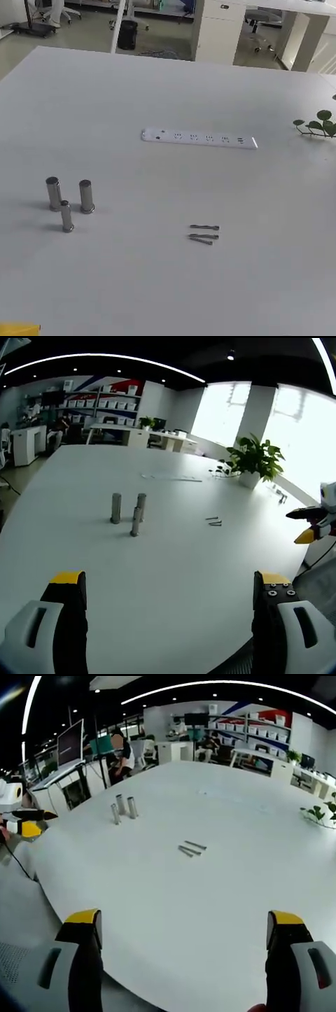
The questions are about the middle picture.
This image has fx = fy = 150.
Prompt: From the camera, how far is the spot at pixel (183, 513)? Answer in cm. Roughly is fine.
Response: 42 cm from the camera.

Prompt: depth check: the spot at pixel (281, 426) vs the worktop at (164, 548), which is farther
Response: The spot at pixel (281, 426) is further away.

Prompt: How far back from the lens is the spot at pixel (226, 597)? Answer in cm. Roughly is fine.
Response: 21 cm, roughly.

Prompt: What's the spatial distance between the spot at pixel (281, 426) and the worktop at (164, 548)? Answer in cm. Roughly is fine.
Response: The distance is about 292 cm.

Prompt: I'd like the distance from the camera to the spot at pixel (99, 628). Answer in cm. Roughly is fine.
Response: 13 cm or so.

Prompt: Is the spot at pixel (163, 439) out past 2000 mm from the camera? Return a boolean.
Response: true

